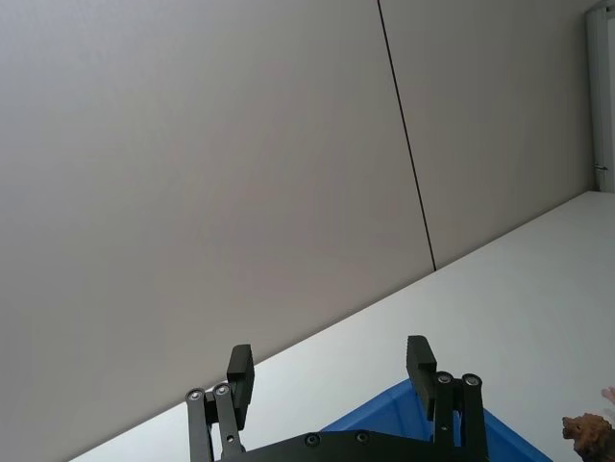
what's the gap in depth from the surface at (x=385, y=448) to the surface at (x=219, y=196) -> 405 mm
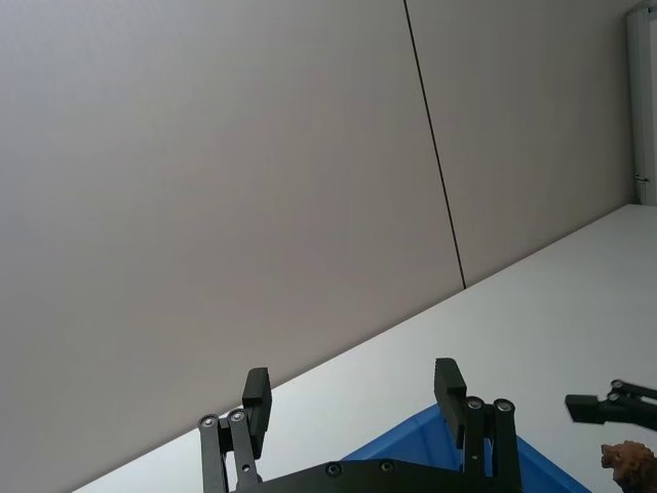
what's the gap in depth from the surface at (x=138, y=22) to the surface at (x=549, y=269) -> 230 mm
